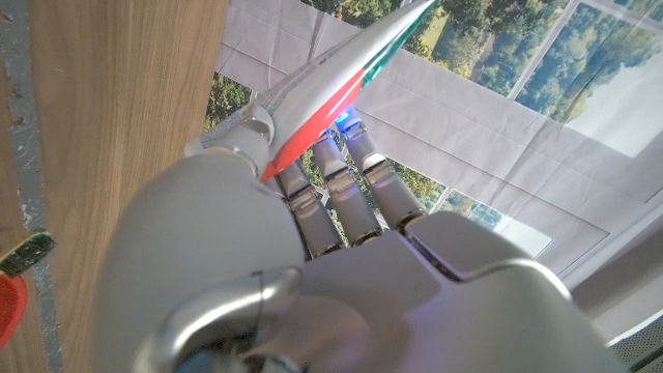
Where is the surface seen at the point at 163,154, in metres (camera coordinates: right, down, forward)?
(-0.287, -0.060, 0.408)

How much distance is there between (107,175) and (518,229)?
0.664m

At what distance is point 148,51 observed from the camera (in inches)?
11.97

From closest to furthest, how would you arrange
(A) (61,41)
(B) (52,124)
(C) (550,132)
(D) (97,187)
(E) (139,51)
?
(A) (61,41)
(B) (52,124)
(E) (139,51)
(D) (97,187)
(C) (550,132)

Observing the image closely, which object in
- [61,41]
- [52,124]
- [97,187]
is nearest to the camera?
[61,41]

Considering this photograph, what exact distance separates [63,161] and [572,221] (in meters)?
0.730

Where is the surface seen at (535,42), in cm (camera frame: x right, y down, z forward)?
(29.0, -19.0, 32.3)

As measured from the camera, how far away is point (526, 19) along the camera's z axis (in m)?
0.317

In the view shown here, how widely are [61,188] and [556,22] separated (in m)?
0.658

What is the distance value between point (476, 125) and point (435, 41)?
5.34 inches

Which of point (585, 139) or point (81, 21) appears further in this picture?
point (585, 139)

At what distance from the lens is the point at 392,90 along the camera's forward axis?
0.382m

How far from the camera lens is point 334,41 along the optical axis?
379 mm

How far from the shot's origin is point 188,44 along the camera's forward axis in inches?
13.96

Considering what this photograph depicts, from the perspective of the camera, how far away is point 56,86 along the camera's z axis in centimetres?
23.2

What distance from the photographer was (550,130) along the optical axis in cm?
35.3

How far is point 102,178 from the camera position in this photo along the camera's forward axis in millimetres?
320

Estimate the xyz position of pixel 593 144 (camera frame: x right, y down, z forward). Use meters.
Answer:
(0.399, -0.065, 0.348)

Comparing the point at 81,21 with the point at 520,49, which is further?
the point at 520,49

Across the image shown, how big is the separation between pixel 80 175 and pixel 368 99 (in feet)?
1.359

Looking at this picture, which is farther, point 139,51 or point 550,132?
point 550,132

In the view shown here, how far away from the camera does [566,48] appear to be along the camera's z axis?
0.317m

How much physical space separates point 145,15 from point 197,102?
158 millimetres
